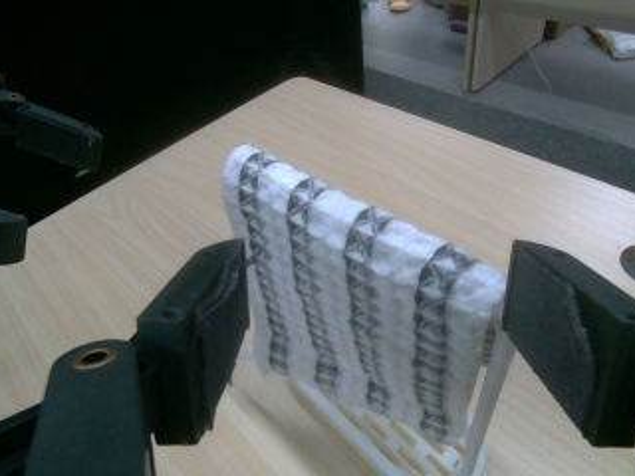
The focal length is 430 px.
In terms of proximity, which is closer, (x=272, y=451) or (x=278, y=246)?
(x=278, y=246)

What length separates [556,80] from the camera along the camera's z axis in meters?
1.68

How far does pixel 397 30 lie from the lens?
2.21m

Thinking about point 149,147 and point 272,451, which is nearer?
point 272,451

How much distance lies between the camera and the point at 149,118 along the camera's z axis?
3.911 ft

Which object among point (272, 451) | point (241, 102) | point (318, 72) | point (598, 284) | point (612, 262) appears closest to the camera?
point (598, 284)

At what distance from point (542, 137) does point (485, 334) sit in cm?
154.6

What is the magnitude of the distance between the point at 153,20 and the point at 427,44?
139.6cm

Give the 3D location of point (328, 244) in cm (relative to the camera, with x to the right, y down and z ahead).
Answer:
(0.4, 0.3, 17.2)

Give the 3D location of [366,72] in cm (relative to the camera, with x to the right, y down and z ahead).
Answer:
(22.2, -75.3, 195.0)

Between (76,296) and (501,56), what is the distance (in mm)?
1802

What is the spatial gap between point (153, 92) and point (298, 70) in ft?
2.00

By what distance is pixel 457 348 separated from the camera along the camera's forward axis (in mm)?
151

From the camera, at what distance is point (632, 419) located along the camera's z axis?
0.222 feet

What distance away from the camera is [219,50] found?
4.250ft

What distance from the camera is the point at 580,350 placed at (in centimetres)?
7.2

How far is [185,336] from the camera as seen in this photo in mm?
67
